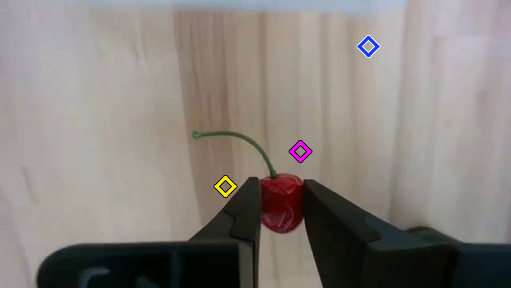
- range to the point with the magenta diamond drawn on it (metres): 0.180
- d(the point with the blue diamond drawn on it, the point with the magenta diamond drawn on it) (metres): 0.083
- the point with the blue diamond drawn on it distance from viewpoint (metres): 0.172
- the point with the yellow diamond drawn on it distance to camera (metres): 0.177
